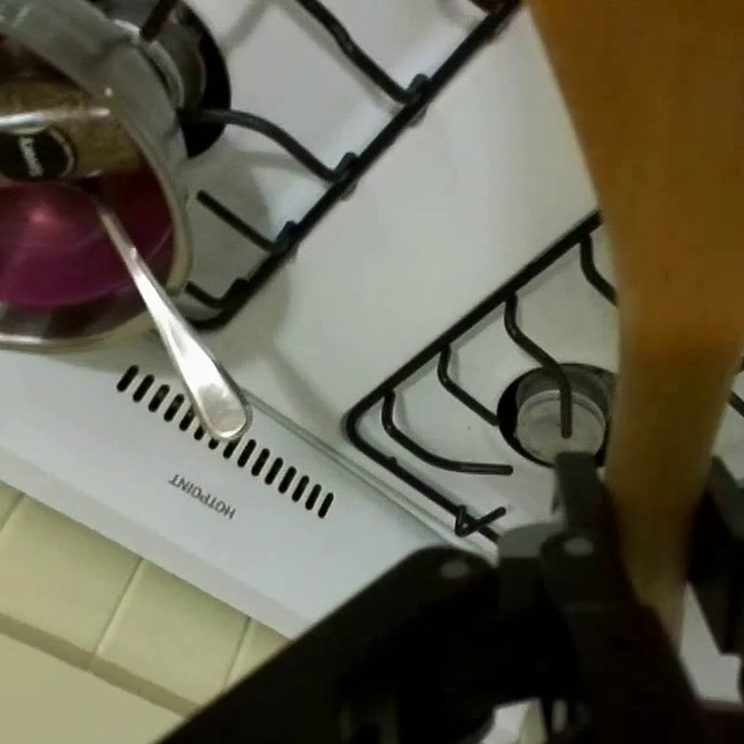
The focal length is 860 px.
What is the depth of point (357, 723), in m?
0.10
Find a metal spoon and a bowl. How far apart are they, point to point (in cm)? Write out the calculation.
Metal spoon: pixel (179, 348), depth ≈ 37.9 cm
Bowl: pixel (0, 334), depth ≈ 40.2 cm
Difference across the image ≈ 9.2 cm
Depth difference = 40.2 − 37.9 = 2.3 cm
Total distance = √(difference across the image² + depth difference²) = √(9.2² + 2.3²) = 9.5 cm
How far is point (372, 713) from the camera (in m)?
0.10
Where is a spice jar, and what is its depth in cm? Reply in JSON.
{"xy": [29, 140], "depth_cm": 34.3}
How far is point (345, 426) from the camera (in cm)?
58.4
